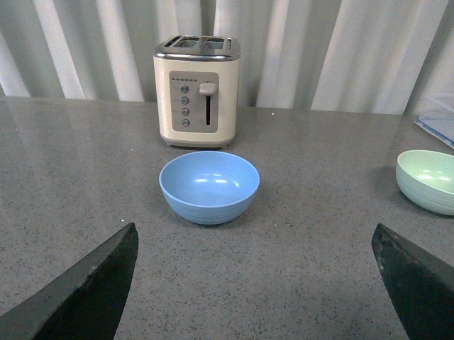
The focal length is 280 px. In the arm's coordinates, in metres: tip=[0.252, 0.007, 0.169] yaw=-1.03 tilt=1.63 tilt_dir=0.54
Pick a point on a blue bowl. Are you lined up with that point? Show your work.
Blue bowl: at (209, 185)
Where the gripper would land if it went straight down: below the image
Gap right in the image ≈ -0.031 m
Gap up in the image ≈ 0.306 m
Image right, in the arm's axes = (cos(yaw), sin(yaw)) = (cos(-1.03), sin(-1.03)) = (0.515, -0.857)
Image up, in the arm's axes = (-sin(yaw), cos(yaw)) = (0.857, 0.515)
Move = gap right · image right + gap up · image up = -0.031 · (0.515, -0.857) + 0.306 · (0.857, 0.515) = (0.246, 0.184) m
Goal = tip + move = (0.252, 0.007) + (0.246, 0.184) = (0.498, 0.191) m
Length of the move = √(0.246² + 0.184²) = 0.307 m
Lined up (within 0.02 m)? 0.307 ≥ 0.02, so no
